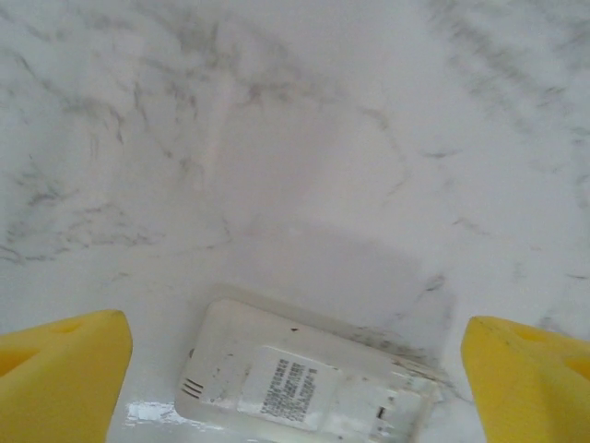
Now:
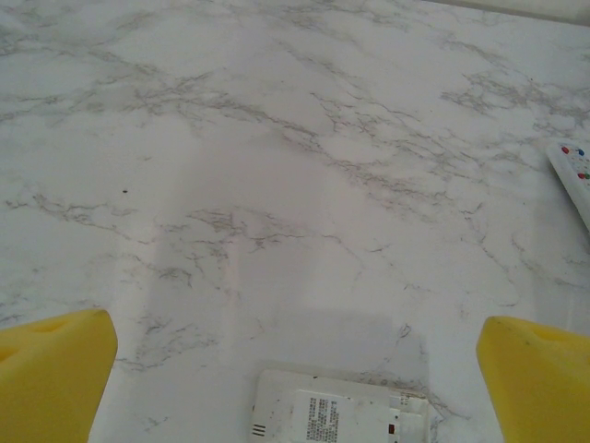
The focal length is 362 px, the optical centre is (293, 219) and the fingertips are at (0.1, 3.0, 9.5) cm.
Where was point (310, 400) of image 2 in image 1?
[279, 362]
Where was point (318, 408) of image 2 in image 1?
[288, 374]
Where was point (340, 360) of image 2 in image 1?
[335, 305]
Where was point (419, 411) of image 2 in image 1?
[420, 390]
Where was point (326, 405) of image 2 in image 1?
[301, 373]
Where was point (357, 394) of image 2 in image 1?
[348, 365]
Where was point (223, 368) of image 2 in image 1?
[155, 284]
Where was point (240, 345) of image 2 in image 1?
[189, 254]
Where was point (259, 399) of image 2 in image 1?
[203, 342]
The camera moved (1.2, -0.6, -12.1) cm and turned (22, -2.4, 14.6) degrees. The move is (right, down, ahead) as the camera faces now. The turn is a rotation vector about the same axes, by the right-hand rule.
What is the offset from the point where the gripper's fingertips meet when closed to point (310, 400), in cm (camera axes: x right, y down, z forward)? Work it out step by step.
Match in image 1: (279, 362)
Lens distortion: small
Without the rotation = (279, 362) rotated by (-22, 2.4, -14.6) degrees = (360, 558)
Parallax in y = 558 - 400 = 158 px
Pixels from centre = 558 - 219 = 339 px
Depth = (focal length · move down - pixels from centre · move ahead) / parallax = (362 · (-0.6) - 339 · (-12.1)) / 158 = (-217.2 - (-4101.9)) / 158 = 3884.7 / 158 = 24.6 cm
Right of the camera = (x - centre x) · depth / focal length = (310 - 293) · 24.6 / 362 = 1.2 cm
Down from the camera = (y - centre y) · depth / focal length = (400 - 219) · 24.6 / 362 = 12.3 cm
From the fingertips = (right, down, depth) - fingertips = (1.2, 12.3, 24.6) - (0.1, 3.0, 9.5) = (1.1, 9.3, 15.1) cm
Would the fingertips close on that exact spot? no
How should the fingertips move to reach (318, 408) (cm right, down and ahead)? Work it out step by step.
Match in image 1: (288, 374)
Lens distortion: small
Without the rotation = (288, 374) rotated by (-22, 2.4, -14.6) degrees = (377, 575)
Parallax in y = 575 - 408 = 167 px
Pixels from centre = 575 - 219 = 356 px
Depth = (focal length · move down - pixels from centre · move ahead) / parallax = (362 · (-0.6) - 356 · (-12.1)) / 167 = (-217.2 - (-4307.6)) / 167 = 4090.4 / 167 = 24.5 cm
Right of the camera = (x - centre x) · depth / focal length = (318 - 293) · 24.5 / 362 = 1.7 cm
Down from the camera = (y - centre y) · depth / focal length = (408 - 219) · 24.5 / 362 = 12.8 cm
From the fingertips = (right, down, depth) - fingertips = (1.7, 12.8, 24.5) - (0.1, 3.0, 9.5) = (1.6, 9.8, 15.0) cm
Would the fingertips close on that exact spot? no
